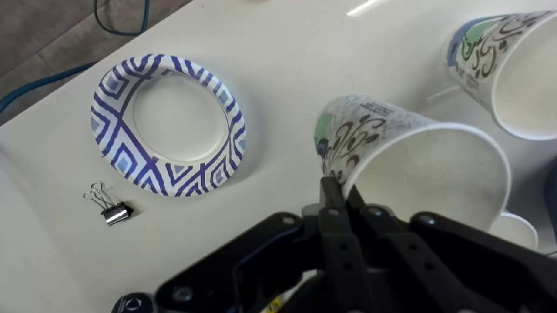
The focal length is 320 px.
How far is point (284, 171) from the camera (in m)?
0.374
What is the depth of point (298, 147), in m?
0.358
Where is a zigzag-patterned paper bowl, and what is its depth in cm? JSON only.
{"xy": [175, 178], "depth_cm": 35.2}
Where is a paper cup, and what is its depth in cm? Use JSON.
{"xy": [422, 164], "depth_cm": 18.9}
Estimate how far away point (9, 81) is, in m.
1.146
